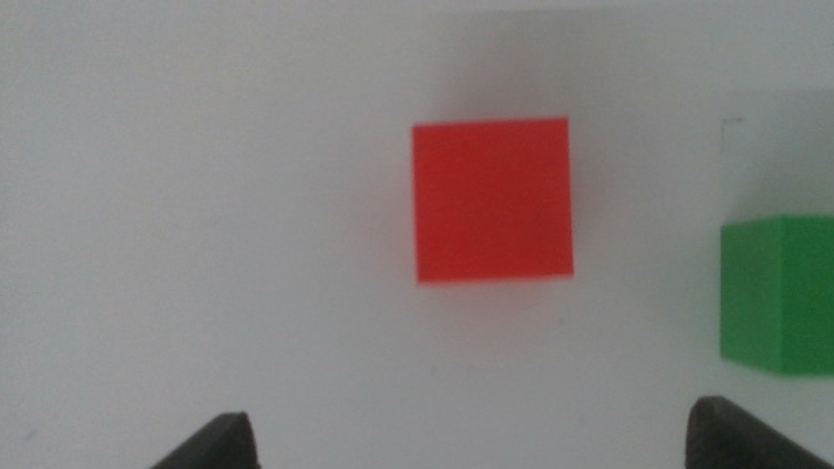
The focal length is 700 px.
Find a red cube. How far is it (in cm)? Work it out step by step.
Position in the image: (494, 199)
Edges: (489, 121), (495, 281)
Apparent span = √((495 - 489)² + (281 - 121)²) = 160 px
Actual span ≈ 5.0 cm
Depth = focal length · actual span / apparent span = 700 · 5.0 / 160 = 21.9 cm
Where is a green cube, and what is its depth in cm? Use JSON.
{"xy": [828, 292], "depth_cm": 22.0}
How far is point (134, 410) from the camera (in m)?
0.275
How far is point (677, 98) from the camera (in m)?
0.276
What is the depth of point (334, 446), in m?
0.273
